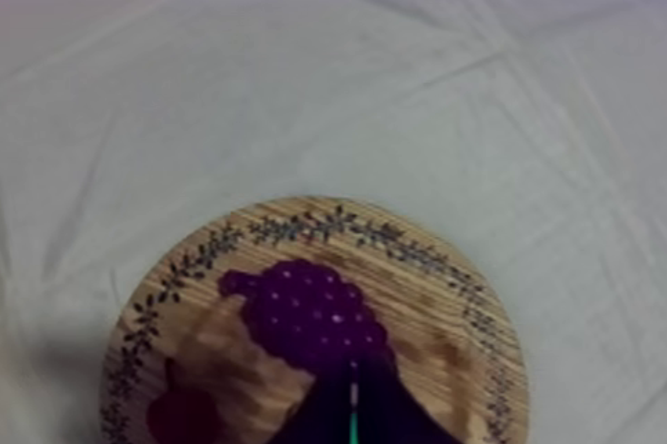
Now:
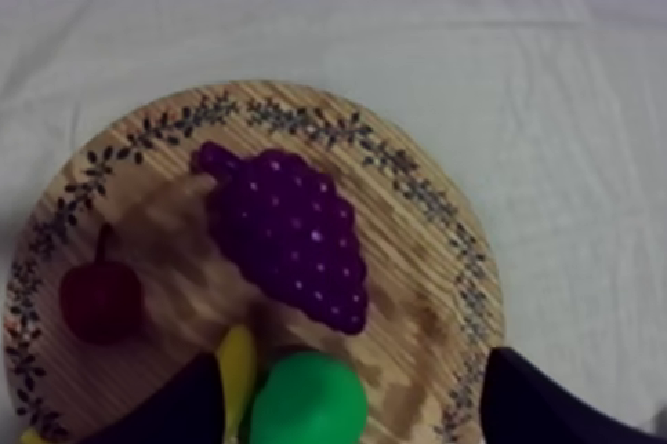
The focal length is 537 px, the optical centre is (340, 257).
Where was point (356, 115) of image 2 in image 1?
[339, 207]
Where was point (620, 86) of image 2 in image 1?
[558, 91]
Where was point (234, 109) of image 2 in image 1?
[239, 235]
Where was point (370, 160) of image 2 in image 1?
[362, 241]
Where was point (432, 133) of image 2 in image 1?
[407, 198]
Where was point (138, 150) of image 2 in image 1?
[174, 291]
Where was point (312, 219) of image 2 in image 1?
[329, 307]
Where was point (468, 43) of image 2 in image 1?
[413, 108]
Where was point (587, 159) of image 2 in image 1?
[547, 169]
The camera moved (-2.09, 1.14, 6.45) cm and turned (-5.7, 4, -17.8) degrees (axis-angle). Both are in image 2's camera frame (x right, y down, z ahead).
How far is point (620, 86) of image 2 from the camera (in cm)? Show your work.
In image 1: (558, 91)
Lens distortion: too large to triangulate
Estimated depth: about 41.2 cm
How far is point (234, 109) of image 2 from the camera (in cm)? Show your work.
In image 1: (239, 235)
Lens distortion: too large to triangulate
Estimated depth: about 32.4 cm
